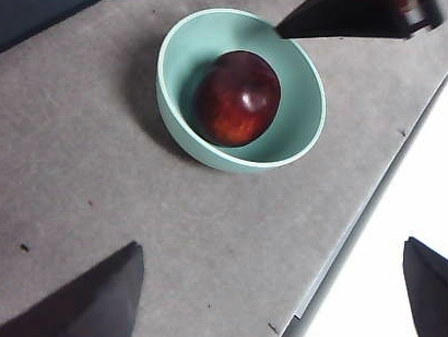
Relative to the gripper's fingertips, the teal bowl near (209, 34) is positioned 4.8 cm to the left, 1.3 cm up and 25.4 cm forward.
Measured along the approach axis, the fingertips are short of the dark maroon plum near (238, 94) by 21.3 cm.
The lateral move that lines the hand up with the dark maroon plum near (238, 94) is 2.5 cm to the left.
